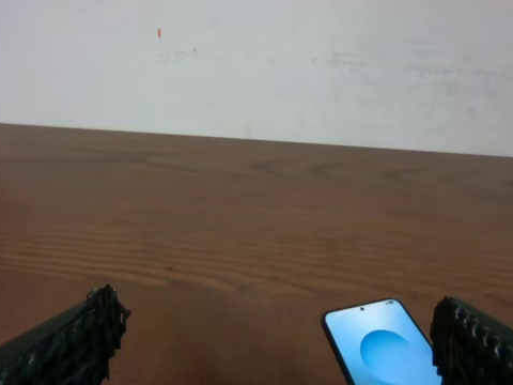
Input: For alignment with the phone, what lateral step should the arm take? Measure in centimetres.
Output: Right by 8.0 centimetres
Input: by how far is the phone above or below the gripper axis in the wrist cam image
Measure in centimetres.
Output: Down by 15.3 centimetres
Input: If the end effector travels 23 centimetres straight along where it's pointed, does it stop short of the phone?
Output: No
